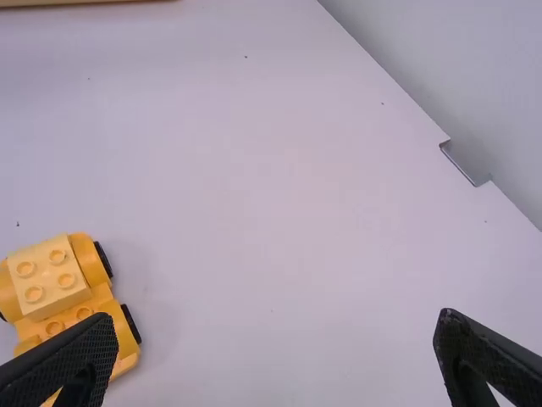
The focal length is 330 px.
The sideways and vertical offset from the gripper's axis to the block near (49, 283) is 12.3 cm left and 4.4 cm down.
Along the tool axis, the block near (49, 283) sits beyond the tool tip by 7.4 cm.
